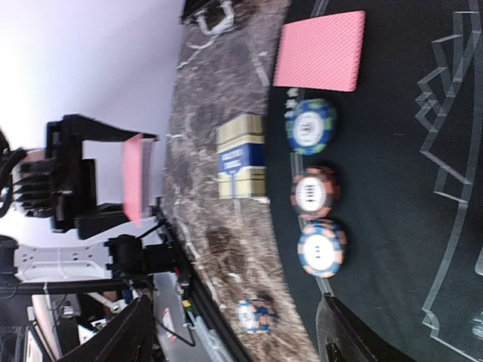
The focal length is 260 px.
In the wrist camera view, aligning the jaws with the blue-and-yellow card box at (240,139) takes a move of 0.005 m right and 0.010 m up.
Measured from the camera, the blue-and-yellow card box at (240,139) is 0.272 m away.
